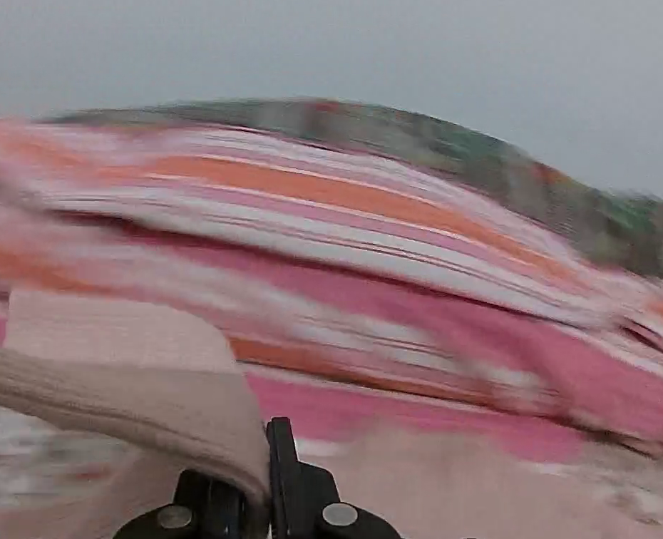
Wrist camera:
Nearer to camera: the point at (572,322), or the point at (137,197)? the point at (137,197)
How far from the camera would you say the point at (93,465) is? Use cm. 25.5 cm
How far does the point at (316,315) lie from the point of view of this shot? Use cm. 35.8 cm
Estimate depth: the point at (381,149). Use cm. 44.5 cm
Depth reading at the point at (28,142)? Use cm. 35.5 cm
Estimate the camera's range to the point at (346,469). Use cm. 31.9 cm
